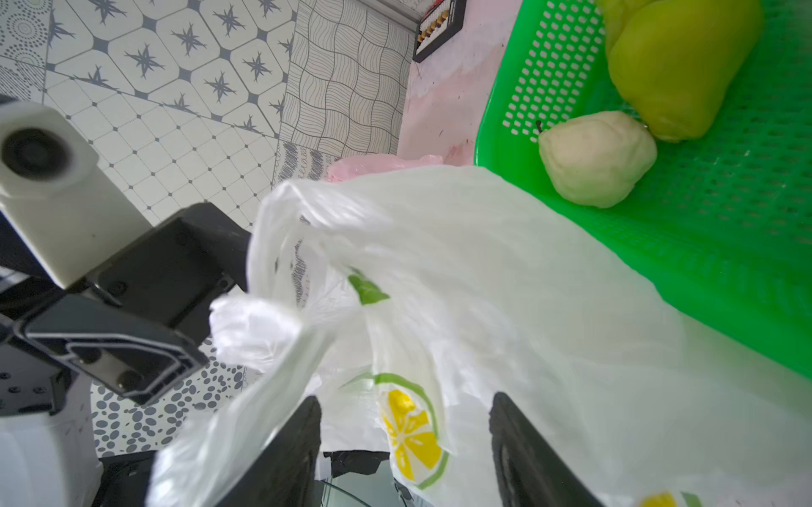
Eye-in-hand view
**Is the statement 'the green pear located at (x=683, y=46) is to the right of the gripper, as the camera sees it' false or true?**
true

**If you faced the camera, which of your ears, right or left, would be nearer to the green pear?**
left

